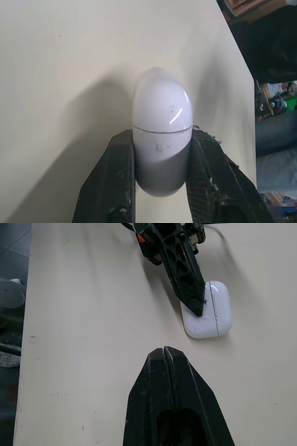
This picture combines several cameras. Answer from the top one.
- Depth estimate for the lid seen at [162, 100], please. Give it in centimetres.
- Roughly 7.3 cm.
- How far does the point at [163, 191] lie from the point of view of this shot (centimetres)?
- Roughly 7.8 cm.
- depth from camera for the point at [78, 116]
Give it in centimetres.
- Roughly 9.1 cm.
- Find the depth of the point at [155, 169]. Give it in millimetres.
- Roughly 76 mm.
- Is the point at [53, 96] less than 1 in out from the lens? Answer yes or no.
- No.
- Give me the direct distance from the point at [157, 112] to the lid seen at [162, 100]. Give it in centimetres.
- Roughly 0.4 cm.
